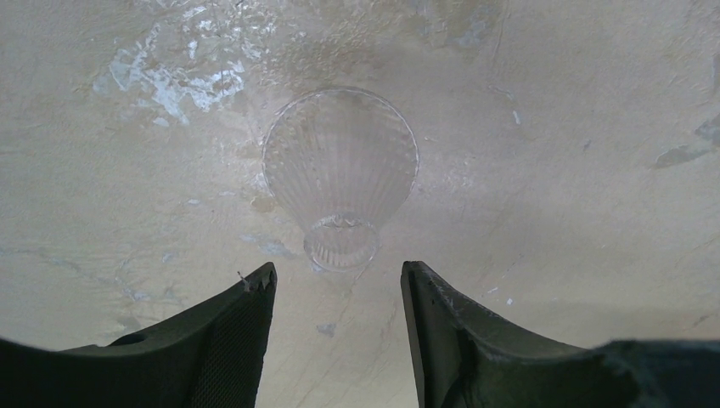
### How far is the point at (386, 135) from the point at (549, 196)?
a. 3.0 inches
b. 4.8 inches
c. 1.9 inches
b.

### Between the point at (339, 354) and the point at (165, 381), what's closest to the camera?
a. the point at (339, 354)
b. the point at (165, 381)
b.

### Estimate the camera's range to the point at (550, 187).
a. 40.7 inches
b. 9.6 inches
c. 19.7 inches
d. 4.6 inches
b.

### Distance from the point at (213, 326) to the point at (165, 381)?
a. 1.9 inches
b. 1.3 inches
c. 0.8 inches
c.

### When you look at this photo, can you tell me which of the two, the point at (213, 326) or the point at (549, 196), is positioned farther away from the camera that took it?
a. the point at (213, 326)
b. the point at (549, 196)
b.

### The point at (386, 135) is how far from the camera?
a. 14.4 inches
b. 8.5 inches
c. 24.4 inches
d. 41.2 inches
b.

### Camera-to-point at (319, 62) range?
a. 7.6 inches
b. 4.2 inches
a.

